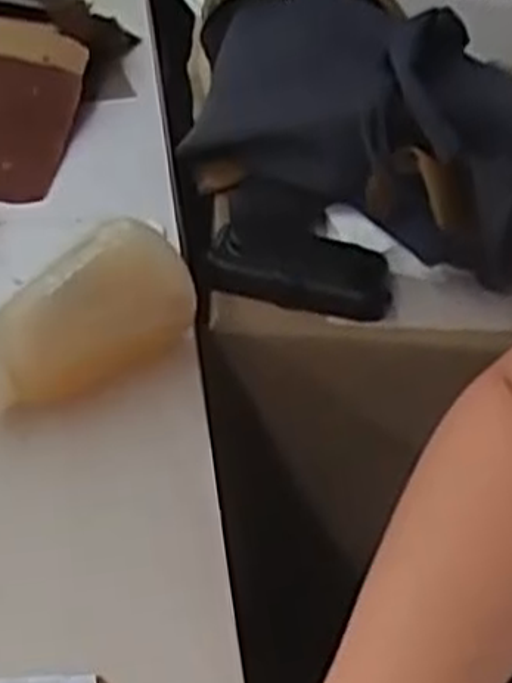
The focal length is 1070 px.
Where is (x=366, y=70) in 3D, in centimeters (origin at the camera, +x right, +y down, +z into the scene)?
(6.4, -15.7, 62.8)

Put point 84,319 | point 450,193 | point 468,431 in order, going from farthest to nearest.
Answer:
point 450,193, point 84,319, point 468,431

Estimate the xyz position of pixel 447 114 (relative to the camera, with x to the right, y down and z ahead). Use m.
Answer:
(0.106, -0.126, 0.602)

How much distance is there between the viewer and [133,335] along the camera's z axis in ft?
1.71

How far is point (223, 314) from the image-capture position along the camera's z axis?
0.62 meters

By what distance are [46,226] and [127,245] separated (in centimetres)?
12.7

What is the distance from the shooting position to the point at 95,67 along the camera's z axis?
2.439ft

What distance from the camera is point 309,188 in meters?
0.67

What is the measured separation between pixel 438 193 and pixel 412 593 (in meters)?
0.26

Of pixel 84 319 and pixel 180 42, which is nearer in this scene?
pixel 84 319

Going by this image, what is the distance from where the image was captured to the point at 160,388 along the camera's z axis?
1.763 feet

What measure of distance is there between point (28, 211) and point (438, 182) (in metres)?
0.24

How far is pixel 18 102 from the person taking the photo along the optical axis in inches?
28.78

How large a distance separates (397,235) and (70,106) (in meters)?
0.26

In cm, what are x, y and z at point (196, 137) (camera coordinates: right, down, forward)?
(-3.9, -13.3, 70.1)

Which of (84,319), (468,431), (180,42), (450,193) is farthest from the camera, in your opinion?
(180,42)

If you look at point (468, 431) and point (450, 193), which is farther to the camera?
point (450, 193)

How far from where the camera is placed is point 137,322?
0.52 meters

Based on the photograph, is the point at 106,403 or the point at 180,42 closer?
the point at 106,403

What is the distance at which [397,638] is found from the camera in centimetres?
38.5

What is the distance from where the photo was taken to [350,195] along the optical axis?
26.51 inches

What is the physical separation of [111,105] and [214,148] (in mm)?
92

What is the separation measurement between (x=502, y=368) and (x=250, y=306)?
196mm
